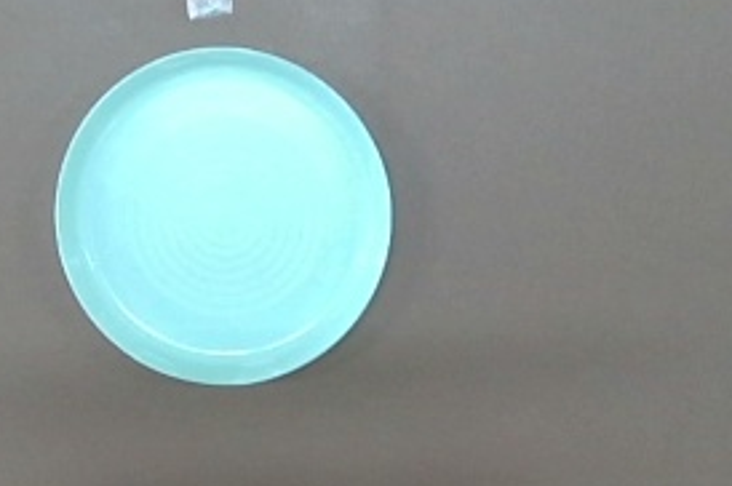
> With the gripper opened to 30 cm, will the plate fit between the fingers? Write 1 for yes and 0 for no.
1
